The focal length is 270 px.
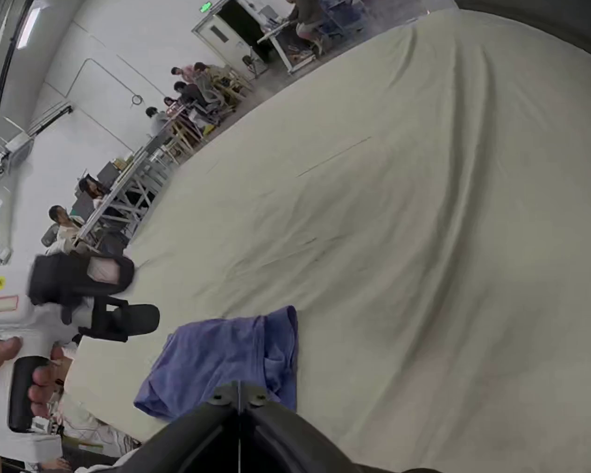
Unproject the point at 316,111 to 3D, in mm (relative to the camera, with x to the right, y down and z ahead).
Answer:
(76, -377, 763)

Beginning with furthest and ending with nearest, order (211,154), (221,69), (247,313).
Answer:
(221,69), (211,154), (247,313)

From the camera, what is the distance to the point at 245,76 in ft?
19.700

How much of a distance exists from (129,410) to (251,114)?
1.348 meters

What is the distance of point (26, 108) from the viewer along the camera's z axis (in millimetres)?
5139

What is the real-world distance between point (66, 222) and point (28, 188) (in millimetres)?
8827

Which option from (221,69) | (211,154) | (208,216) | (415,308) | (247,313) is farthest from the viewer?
(221,69)

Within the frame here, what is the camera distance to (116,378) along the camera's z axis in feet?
1.639

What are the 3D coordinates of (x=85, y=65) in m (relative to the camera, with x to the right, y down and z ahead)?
(-5.855, -5.550, 5.220)

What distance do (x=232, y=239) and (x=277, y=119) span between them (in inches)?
22.88

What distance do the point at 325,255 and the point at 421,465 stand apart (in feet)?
0.956

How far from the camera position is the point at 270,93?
3.842 meters

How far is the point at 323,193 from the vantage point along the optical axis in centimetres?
48.5

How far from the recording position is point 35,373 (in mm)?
135

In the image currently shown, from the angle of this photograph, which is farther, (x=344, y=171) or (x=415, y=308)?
(x=344, y=171)

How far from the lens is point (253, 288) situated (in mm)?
431

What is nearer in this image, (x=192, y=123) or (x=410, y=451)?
(x=410, y=451)

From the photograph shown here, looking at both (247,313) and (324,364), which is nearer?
(324,364)

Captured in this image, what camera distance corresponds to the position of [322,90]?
864 millimetres

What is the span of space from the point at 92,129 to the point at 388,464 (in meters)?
10.481

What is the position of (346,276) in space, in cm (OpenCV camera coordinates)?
(6.8, 5.1, 34.6)

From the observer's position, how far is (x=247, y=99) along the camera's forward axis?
15.285 feet

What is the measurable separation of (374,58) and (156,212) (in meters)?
1.199
